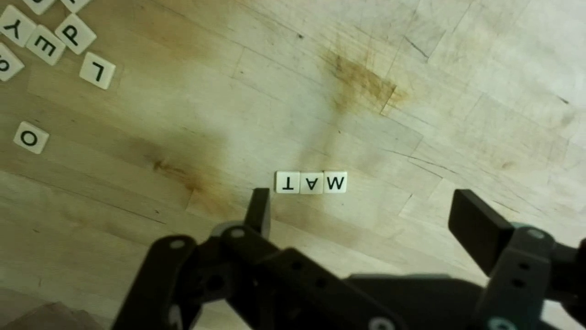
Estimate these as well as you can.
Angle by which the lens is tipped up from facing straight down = 23 degrees
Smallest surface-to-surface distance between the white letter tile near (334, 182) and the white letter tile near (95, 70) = 167 mm
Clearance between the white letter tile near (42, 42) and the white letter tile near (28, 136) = 49 mm
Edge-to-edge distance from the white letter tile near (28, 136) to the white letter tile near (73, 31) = 64 mm
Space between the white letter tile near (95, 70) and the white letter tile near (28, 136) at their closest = 53 mm
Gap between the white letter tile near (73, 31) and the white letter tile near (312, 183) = 170 mm
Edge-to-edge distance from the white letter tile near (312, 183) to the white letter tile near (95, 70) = 151 mm
